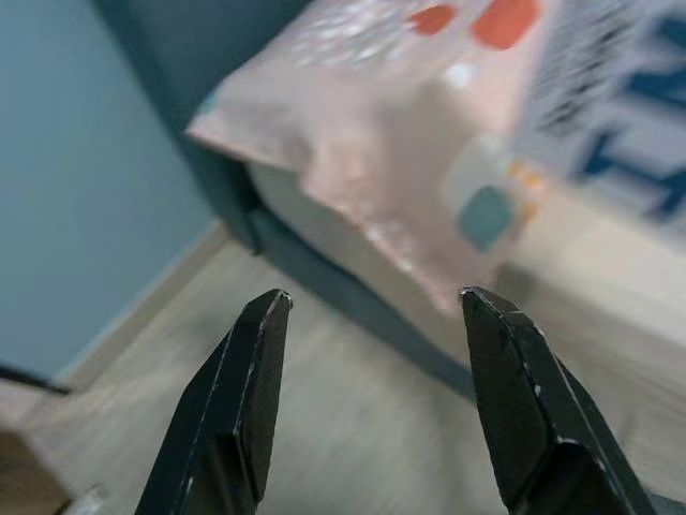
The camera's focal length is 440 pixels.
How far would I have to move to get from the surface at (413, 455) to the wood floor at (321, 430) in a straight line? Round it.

Looks like 0.17 meters.

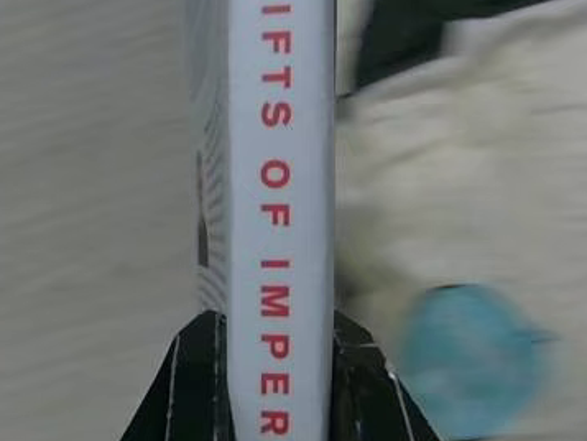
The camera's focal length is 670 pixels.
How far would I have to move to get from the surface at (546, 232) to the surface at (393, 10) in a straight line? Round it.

Looks like 0.15 meters.

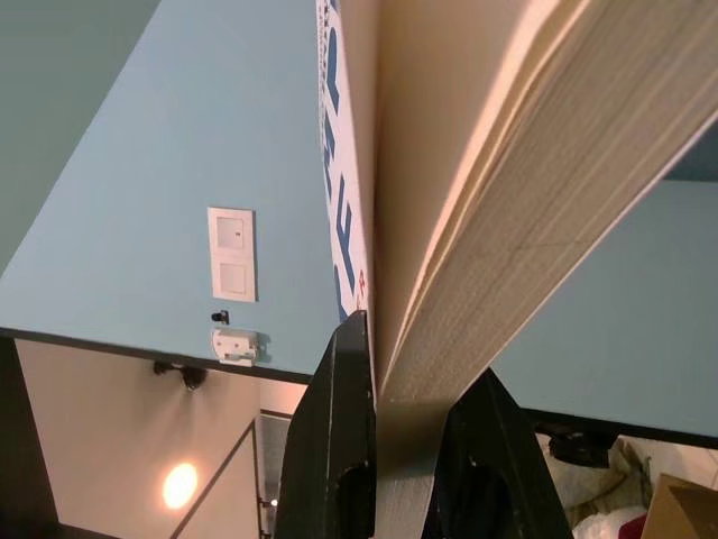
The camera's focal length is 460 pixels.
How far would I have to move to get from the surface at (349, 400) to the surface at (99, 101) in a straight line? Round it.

Looks like 0.82 meters.

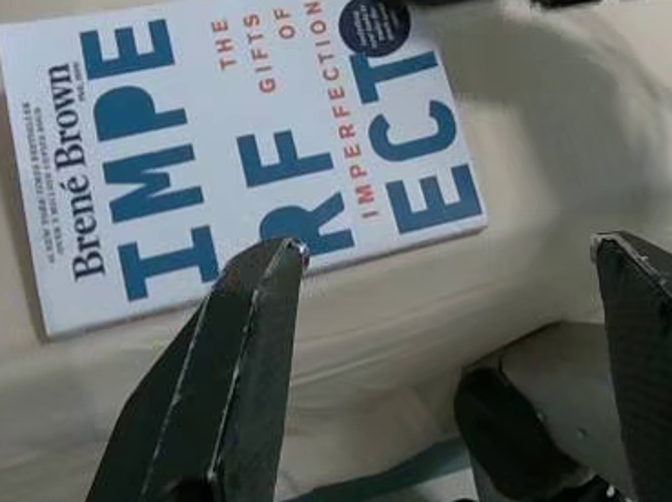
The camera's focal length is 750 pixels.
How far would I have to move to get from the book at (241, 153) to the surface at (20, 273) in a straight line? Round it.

Looks like 0.10 meters.

